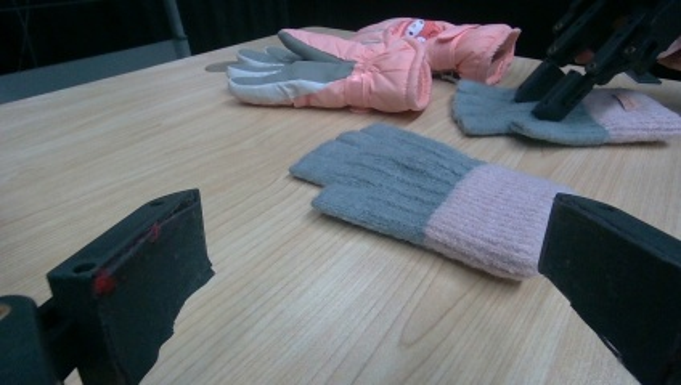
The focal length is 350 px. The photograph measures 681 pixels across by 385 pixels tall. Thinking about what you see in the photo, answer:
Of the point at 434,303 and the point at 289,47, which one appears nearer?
the point at 434,303

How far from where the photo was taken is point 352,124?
30.1cm

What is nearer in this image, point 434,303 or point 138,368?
point 138,368

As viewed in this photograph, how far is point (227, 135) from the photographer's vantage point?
292 millimetres

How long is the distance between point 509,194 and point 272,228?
12.8 centimetres

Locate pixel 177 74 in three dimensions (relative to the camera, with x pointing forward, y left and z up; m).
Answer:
(0.434, 0.204, 0.149)

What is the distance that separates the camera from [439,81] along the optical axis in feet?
1.265

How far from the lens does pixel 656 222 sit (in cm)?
18.8

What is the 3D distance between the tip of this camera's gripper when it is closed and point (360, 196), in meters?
0.083

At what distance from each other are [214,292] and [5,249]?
12.7cm

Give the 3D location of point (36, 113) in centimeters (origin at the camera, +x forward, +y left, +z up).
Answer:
(34.7, 30.6, 8.0)

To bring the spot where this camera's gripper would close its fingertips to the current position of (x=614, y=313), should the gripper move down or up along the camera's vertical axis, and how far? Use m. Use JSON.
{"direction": "down", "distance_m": 0.016}

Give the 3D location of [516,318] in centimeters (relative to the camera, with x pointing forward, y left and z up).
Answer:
(14.4, -7.3, -5.2)

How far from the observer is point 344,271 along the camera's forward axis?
16.8 centimetres

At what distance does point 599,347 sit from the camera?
133mm

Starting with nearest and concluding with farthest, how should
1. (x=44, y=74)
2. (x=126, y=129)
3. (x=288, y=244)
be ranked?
(x=288, y=244)
(x=126, y=129)
(x=44, y=74)

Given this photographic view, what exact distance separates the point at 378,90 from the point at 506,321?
0.208 meters

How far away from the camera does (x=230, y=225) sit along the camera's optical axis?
19.8 cm

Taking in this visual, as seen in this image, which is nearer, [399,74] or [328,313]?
[328,313]

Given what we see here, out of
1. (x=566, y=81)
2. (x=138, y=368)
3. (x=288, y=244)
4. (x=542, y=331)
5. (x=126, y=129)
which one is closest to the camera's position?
(x=138, y=368)

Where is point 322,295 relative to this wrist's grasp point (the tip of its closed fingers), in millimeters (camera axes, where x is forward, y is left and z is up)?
(43, 18, -39)

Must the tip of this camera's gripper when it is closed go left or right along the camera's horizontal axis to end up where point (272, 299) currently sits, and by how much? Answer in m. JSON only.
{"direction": "left", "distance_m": 0.040}

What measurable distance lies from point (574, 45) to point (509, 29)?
0.086 metres

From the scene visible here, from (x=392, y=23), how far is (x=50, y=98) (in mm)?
395

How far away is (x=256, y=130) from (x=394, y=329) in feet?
0.696

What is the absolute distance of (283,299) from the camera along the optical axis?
0.156 metres

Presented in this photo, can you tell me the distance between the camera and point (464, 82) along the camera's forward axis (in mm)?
341
